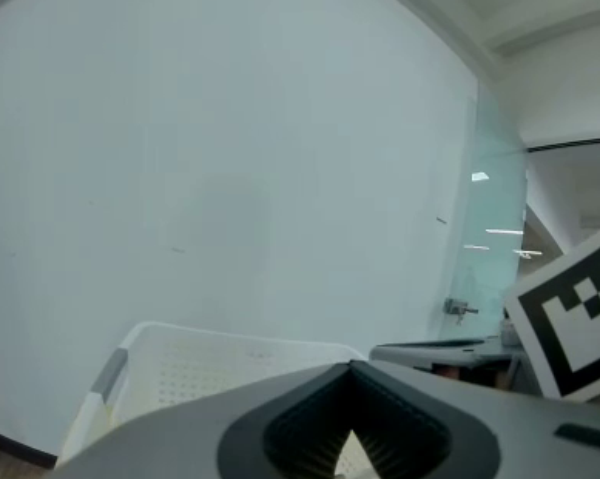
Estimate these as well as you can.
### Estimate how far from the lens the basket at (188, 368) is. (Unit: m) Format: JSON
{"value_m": 0.324}

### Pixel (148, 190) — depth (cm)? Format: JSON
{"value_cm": 60.9}

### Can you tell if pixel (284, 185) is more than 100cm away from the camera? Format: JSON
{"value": false}

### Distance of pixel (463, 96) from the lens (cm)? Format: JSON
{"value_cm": 102.6}

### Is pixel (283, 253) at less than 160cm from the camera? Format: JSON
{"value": true}

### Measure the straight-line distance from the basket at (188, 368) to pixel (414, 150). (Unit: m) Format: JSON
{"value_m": 1.069}

